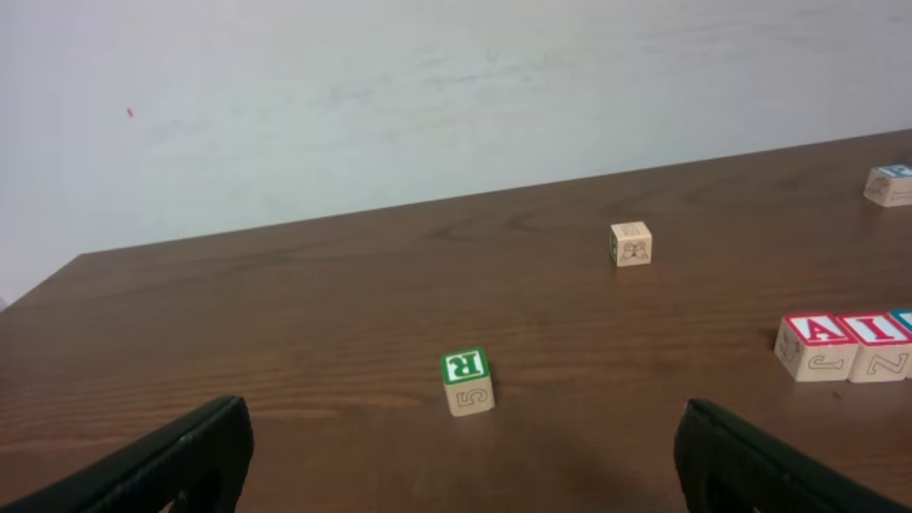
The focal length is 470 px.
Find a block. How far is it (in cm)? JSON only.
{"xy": [466, 371], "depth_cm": 30.1}
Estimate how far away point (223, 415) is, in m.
0.085
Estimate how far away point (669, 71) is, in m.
0.584
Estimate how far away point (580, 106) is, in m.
0.605
